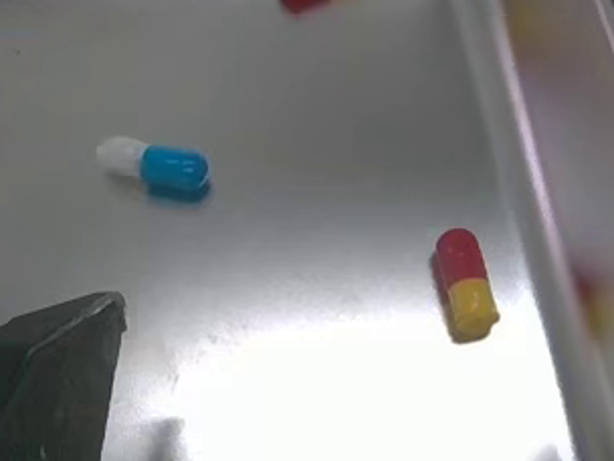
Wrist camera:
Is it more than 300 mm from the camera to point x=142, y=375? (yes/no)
No.
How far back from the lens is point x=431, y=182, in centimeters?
15 cm.
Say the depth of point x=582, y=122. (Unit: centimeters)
14 cm.
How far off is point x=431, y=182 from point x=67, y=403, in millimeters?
85 mm.
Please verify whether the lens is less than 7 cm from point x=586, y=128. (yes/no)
No.
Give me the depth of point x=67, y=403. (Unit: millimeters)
81 mm.
